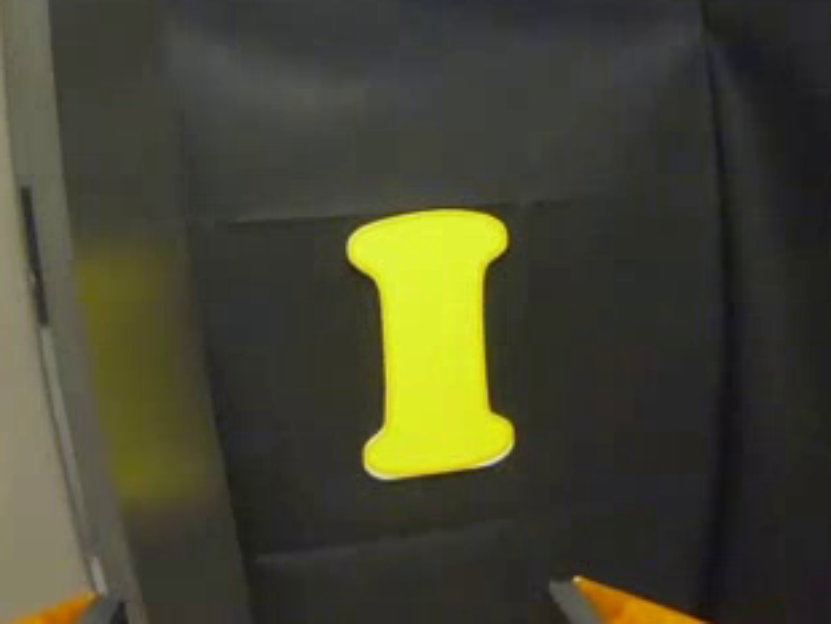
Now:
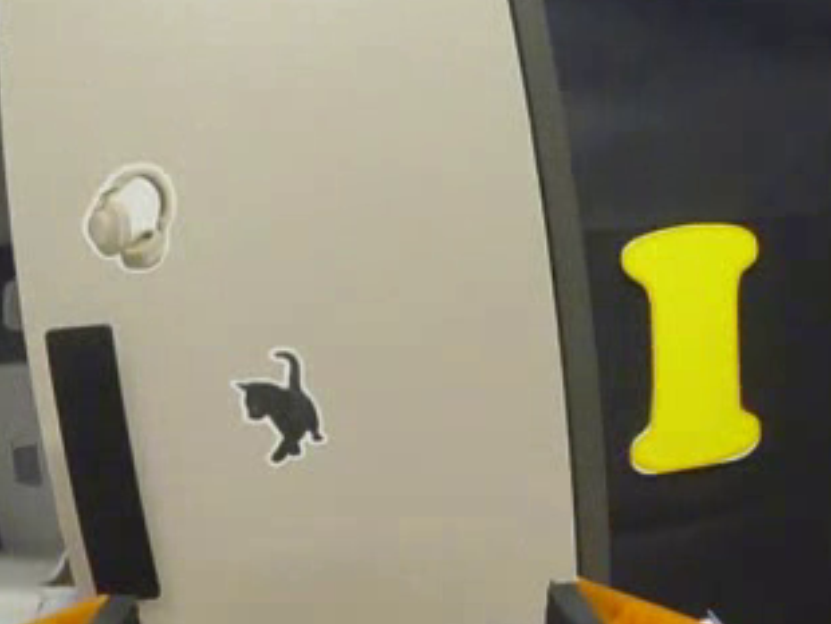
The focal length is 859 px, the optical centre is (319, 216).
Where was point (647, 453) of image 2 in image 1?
[382, 458]
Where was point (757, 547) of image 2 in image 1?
[519, 556]
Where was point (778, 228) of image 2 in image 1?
[532, 215]
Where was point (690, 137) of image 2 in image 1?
[434, 115]
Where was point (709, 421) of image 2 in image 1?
[452, 424]
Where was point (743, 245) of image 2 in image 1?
[491, 233]
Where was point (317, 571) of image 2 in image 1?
out of view
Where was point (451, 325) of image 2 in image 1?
out of view
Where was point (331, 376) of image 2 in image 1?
out of view
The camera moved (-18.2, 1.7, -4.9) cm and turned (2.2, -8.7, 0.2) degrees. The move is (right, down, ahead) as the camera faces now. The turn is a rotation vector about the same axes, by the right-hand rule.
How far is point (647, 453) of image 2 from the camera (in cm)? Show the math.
Match in image 1: (382, 458)
Lens distortion: too large to triangulate
Estimated depth ≈ 94.6 cm
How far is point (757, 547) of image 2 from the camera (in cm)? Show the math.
Match in image 1: (519, 556)
Lens distortion: too large to triangulate
Estimated depth ≈ 93.7 cm
